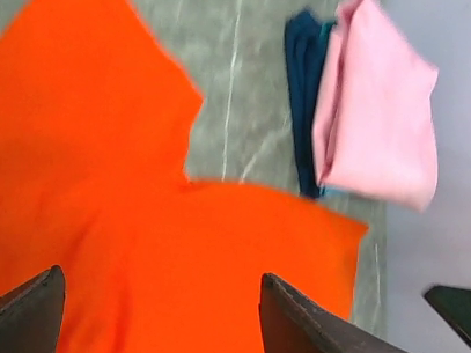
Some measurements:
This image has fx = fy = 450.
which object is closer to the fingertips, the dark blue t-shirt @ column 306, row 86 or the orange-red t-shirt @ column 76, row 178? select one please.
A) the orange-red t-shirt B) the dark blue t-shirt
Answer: A
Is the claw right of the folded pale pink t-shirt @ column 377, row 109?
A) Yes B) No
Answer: B
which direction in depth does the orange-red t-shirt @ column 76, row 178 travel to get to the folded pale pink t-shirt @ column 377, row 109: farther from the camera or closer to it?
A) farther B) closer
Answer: A
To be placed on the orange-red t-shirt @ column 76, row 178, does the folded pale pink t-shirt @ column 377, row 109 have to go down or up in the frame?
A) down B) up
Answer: A
